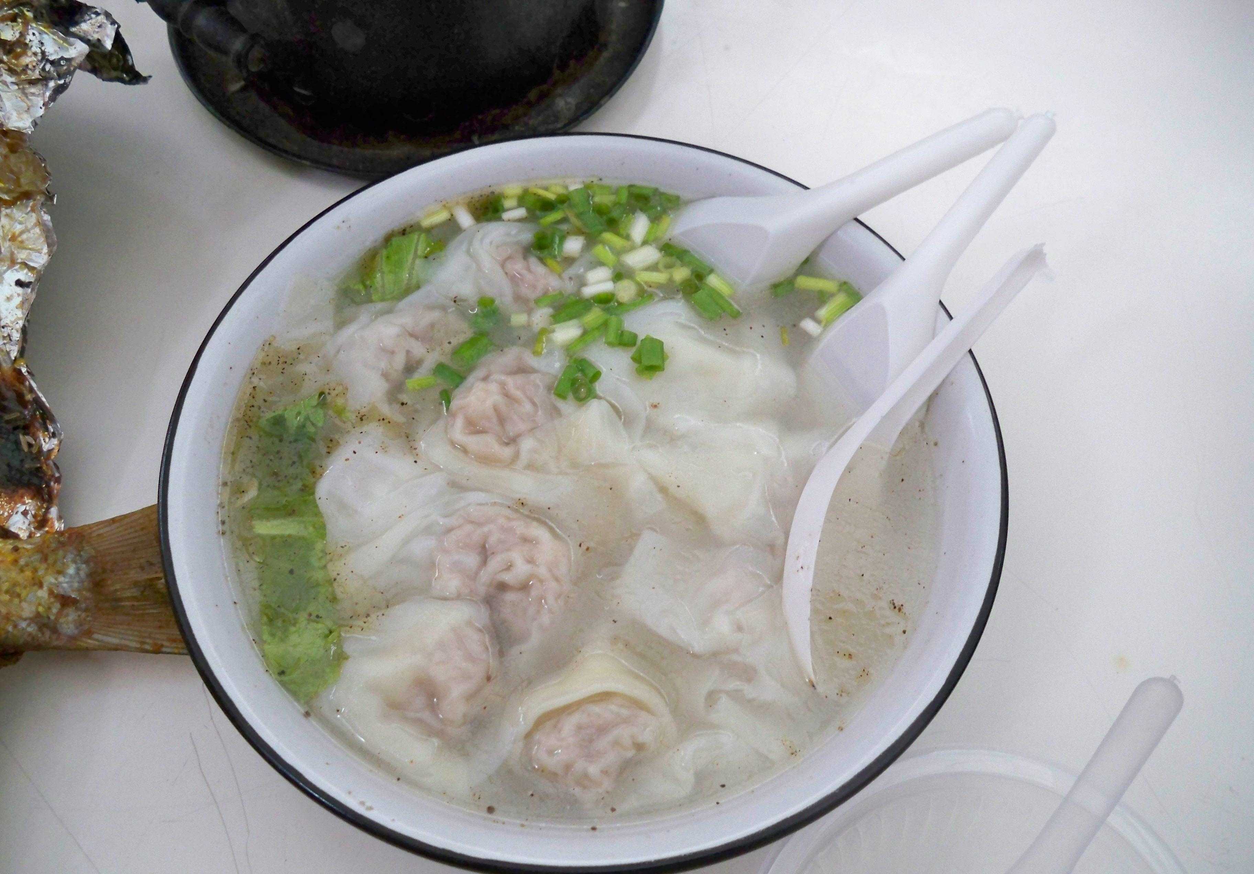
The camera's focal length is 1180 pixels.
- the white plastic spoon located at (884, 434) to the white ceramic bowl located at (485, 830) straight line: 144 mm
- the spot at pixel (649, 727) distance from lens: 297 mm
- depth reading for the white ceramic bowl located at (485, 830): 269 mm
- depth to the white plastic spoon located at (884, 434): 317 mm
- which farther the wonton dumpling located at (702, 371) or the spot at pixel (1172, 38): The spot at pixel (1172, 38)
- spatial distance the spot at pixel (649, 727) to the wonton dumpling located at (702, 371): 103 mm
